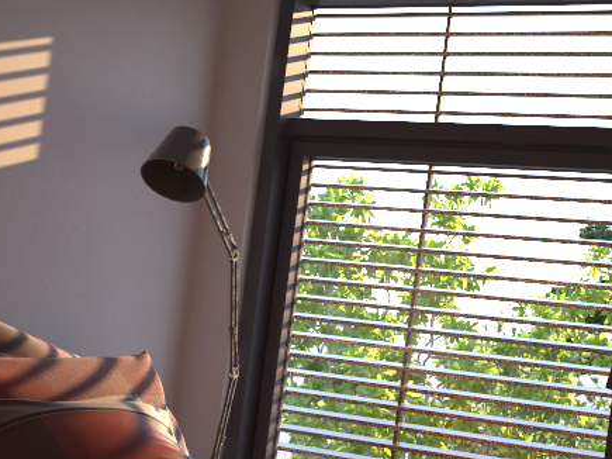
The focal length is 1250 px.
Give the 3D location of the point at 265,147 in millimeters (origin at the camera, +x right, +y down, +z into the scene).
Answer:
(-146, -296, 4644)

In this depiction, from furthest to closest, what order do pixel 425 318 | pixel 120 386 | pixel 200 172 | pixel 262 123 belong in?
pixel 262 123 → pixel 425 318 → pixel 200 172 → pixel 120 386

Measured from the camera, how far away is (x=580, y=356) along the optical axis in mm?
4043

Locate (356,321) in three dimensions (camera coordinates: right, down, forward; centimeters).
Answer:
(18, 33, 448)

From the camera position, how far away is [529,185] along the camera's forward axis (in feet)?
13.9

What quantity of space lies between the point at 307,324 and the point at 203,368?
0.41 m

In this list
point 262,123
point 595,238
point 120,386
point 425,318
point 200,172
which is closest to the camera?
point 120,386

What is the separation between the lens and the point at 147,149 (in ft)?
14.4

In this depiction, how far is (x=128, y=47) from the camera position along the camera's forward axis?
14.0 ft

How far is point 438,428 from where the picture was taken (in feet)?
14.0

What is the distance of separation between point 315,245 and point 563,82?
1071mm

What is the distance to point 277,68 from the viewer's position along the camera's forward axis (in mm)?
4670

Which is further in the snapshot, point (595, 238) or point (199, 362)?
point (199, 362)

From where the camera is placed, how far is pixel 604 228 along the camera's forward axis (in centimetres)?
407

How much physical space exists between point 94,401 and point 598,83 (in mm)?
2072

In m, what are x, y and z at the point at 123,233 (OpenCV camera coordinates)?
(-0.62, 0.02, 4.30)

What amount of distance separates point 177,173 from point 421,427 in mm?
1266

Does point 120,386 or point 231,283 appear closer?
point 120,386

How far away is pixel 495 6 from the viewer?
4.40 m

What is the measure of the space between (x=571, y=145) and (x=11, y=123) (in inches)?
69.9

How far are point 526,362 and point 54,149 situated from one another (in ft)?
5.49

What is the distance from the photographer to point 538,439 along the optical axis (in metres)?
4.07

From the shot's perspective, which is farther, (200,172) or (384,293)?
(384,293)
